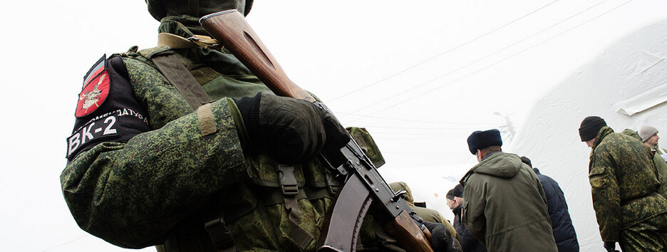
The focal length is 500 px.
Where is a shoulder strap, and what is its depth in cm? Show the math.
Position in the image: (181, 79)
Opposite edges: (158, 54), (204, 103)
Apparent size = √((204 − 158)² + (103 − 54)²) = 67 px
Real size ≈ 10.9 cm
Depth = focal length × real size ÷ apparent size = 500 × 10.9 ÷ 67 = 81.3 cm
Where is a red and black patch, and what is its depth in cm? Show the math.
Position in the image: (94, 89)
Opposite edges: (83, 116), (105, 55)
Apparent size = √((105 − 83)² + (116 − 55)²) = 65 px
Real size ≈ 9.8 cm
Depth = focal length × real size ÷ apparent size = 500 × 9.8 ÷ 65 = 75.4 cm
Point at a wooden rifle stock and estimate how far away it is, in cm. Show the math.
Position in the image: (251, 51)
Opposite edges: (209, 14), (313, 101)
Apparent size = √((313 − 209)² + (101 − 14)²) = 136 px
Real size ≈ 23.2 cm
Depth = focal length × real size ÷ apparent size = 500 × 23.2 ÷ 136 = 85.3 cm
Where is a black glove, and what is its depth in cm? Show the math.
Position in the image: (289, 127)
Opposite edges: (241, 114), (348, 141)
Apparent size = √((348 − 241)² + (141 − 114)²) = 110 px
Real size ≈ 15.8 cm
Depth = focal length × real size ÷ apparent size = 500 × 15.8 ÷ 110 = 71.8 cm
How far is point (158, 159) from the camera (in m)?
0.638
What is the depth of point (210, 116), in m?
0.678
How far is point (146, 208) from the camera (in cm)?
63.7
